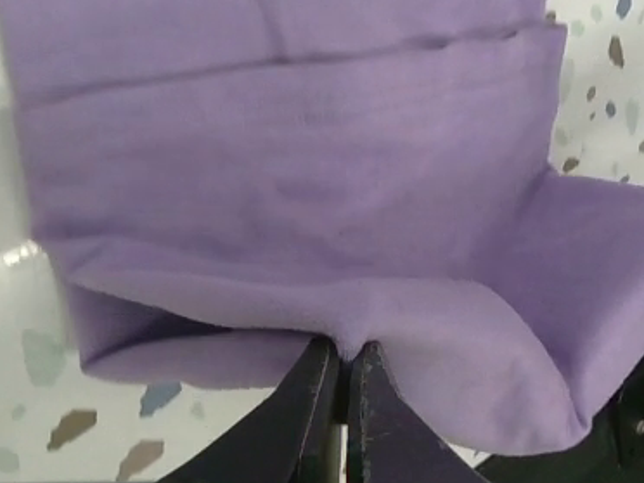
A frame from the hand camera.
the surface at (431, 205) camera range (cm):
30
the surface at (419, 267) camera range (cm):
30
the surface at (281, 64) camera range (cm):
25
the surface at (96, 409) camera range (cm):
25
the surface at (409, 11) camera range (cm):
28
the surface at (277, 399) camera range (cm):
10
